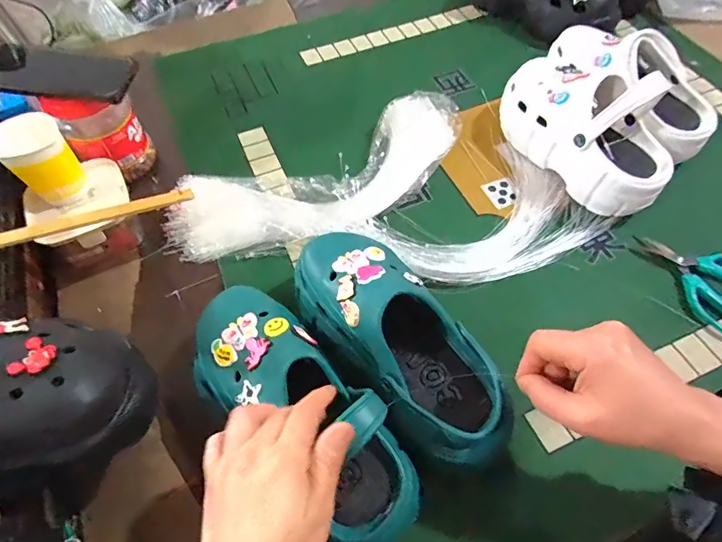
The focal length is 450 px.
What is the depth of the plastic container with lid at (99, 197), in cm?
54.7
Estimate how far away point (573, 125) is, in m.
0.522
